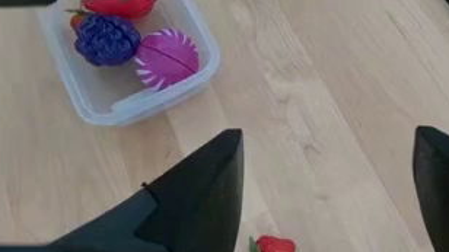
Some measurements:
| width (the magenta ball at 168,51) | 5 cm |
